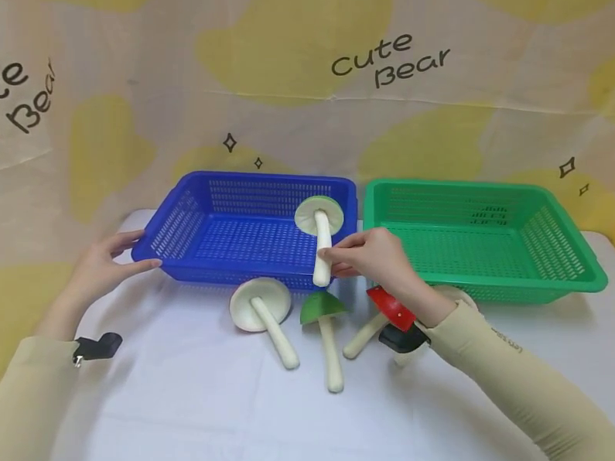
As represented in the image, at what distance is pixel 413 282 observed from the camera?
407 millimetres

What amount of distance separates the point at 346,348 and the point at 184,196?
0.44 metres

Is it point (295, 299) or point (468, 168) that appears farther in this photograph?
point (468, 168)

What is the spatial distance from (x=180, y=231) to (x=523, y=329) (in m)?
0.65

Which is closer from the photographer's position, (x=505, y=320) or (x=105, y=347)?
(x=105, y=347)

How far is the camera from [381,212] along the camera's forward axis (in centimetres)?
75.5

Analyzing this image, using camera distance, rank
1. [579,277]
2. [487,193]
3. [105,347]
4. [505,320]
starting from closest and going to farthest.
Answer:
[105,347], [579,277], [505,320], [487,193]

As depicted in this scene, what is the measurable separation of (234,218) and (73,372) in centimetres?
42.5

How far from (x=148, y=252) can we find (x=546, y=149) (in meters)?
0.72

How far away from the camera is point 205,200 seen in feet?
2.54

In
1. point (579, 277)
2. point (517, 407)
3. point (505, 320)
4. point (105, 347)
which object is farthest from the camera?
point (505, 320)

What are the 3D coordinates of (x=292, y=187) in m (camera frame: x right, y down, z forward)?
(-0.032, -0.100, 0.750)

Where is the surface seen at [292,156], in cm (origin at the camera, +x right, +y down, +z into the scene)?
(-3.0, -16.2, 71.4)

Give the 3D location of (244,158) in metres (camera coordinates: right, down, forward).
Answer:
(-0.126, -0.160, 0.724)

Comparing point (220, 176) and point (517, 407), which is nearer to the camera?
point (517, 407)

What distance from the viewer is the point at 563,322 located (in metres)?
0.62

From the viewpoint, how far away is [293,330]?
1.933ft

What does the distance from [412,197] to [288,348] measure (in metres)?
0.40

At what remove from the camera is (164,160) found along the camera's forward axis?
733 mm

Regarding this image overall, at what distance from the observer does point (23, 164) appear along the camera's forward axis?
0.51m

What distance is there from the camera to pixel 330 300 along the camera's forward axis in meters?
0.56

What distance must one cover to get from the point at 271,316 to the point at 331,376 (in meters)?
0.13

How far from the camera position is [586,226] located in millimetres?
711
